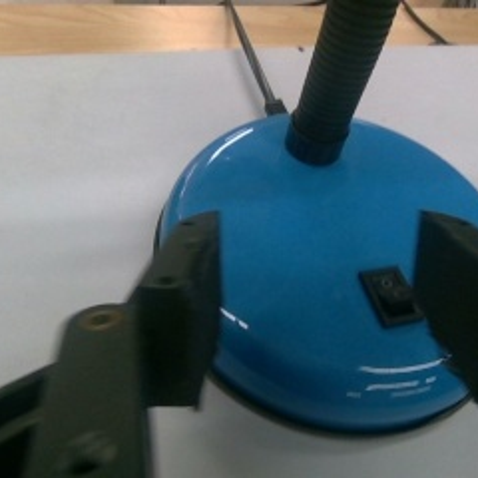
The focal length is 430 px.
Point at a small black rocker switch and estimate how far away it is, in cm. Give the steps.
Location: (395, 295)
Opposite edges: (379, 269), (404, 323)
Span in pixels = √((404 − 379)² + (323 − 269)²) = 60 px
Actual span ≈ 2.0 cm
Depth = focal length × actual span ÷ span in pixels = 430 × 2.0 ÷ 60 = 14.3 cm
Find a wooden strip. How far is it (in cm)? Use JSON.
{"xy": [52, 24], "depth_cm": 28.2}
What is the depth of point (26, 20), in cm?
28.1
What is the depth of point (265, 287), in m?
0.139
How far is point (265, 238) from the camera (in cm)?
15.0
